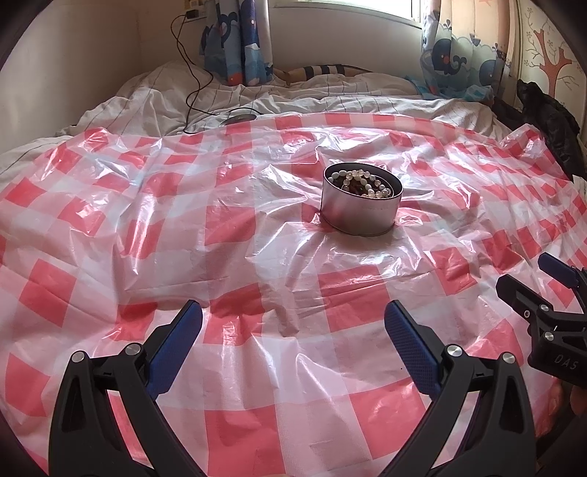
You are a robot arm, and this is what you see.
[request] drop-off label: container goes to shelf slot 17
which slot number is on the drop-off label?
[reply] slot 17
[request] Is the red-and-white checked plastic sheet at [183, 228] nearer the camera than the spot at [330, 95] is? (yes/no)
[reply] yes
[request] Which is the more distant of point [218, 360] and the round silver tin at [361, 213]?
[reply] round silver tin at [361, 213]
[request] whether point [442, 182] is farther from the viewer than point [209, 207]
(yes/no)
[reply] yes
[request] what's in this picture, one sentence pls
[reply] A silver container holding strung beads sits on a checked plastic sheet, with black gripper arms in the foreground and curtains behind.
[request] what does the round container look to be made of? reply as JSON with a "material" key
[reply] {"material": "metal"}
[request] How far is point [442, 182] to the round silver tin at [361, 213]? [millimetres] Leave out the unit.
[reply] 205
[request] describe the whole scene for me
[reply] A shiny red-and-white checked plastic sheet is spread over a wide surface, with a round silver container of beads standing on it. Behind it are crumpled pale fabric, a dark cable and patterned curtains by a window. Black robot or gripper parts show along the bottom and right edges.
